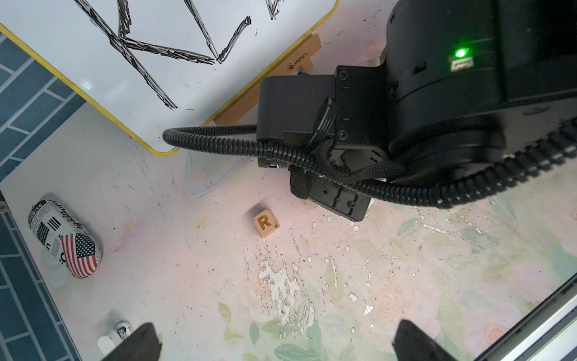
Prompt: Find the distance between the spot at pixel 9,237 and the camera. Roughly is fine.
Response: 0.45 m

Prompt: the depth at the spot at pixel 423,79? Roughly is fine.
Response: 0.11 m

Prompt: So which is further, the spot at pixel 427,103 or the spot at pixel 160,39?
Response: the spot at pixel 160,39

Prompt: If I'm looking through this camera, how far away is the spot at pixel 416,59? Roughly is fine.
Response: 0.12 m

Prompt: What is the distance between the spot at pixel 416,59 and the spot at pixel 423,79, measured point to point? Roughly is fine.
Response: 0.01 m

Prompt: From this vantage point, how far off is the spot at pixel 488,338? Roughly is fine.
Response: 0.32 m

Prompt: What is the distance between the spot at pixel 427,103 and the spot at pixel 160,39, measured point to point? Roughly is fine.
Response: 0.29 m

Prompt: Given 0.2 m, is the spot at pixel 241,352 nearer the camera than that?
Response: no

